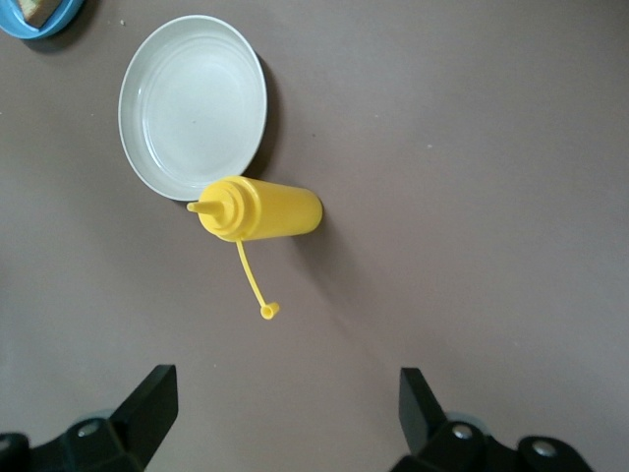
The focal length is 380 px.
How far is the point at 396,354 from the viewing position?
1.241ft

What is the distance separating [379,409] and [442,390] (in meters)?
0.068

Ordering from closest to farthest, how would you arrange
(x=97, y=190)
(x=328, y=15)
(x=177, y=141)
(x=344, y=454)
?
(x=328, y=15)
(x=344, y=454)
(x=177, y=141)
(x=97, y=190)

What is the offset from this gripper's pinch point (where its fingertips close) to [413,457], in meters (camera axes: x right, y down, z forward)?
(0.033, -0.009, -0.076)

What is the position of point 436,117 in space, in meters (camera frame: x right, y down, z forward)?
(0.111, -0.111, 0.350)

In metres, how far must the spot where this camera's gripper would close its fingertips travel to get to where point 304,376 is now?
0.269

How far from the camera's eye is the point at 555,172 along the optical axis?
320mm

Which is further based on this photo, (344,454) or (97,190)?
(97,190)

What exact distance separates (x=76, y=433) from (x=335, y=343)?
0.316 meters

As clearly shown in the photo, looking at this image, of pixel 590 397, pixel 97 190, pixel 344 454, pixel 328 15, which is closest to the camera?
pixel 590 397

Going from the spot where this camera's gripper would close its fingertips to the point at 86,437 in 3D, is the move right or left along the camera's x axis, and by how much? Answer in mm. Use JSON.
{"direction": "left", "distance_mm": 51}

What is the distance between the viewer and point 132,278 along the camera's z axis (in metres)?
0.495

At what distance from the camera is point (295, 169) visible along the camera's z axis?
40.3 cm

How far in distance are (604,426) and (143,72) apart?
58.5 cm

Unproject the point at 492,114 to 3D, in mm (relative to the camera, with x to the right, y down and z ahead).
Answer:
(155, -108, 333)

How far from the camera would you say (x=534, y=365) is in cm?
33.5

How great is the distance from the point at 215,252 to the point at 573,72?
38.9 centimetres

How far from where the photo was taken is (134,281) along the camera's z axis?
1.621 ft

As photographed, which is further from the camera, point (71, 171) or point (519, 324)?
point (71, 171)

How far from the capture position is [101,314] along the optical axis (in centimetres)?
51.9

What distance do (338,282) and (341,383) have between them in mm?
108

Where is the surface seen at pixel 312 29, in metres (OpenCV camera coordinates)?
(-0.005, -0.212, 0.386)

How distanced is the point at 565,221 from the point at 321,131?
0.779 ft

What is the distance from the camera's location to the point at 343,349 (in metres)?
0.398

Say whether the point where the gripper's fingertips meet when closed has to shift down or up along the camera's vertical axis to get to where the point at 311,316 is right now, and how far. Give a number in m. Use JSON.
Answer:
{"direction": "down", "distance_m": 0.025}

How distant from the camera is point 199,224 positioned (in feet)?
1.484

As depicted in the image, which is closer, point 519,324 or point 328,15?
point 519,324
